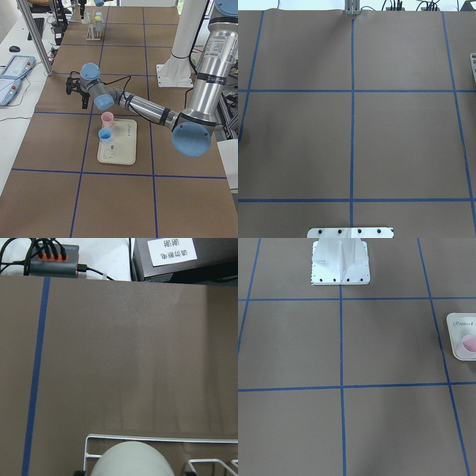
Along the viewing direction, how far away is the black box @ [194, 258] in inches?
About 16.0in.
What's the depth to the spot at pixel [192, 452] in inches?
13.1in or so.
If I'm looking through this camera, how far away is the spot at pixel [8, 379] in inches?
13.4in or so.
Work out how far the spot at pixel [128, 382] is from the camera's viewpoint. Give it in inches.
I'd say 13.5in.
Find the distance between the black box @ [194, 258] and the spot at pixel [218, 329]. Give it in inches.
The distance is about 5.7in.
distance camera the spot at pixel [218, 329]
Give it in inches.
14.0in from the camera.
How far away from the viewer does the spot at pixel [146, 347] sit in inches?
That's 13.8in.
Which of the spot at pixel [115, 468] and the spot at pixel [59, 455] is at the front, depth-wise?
Should be the spot at pixel [115, 468].
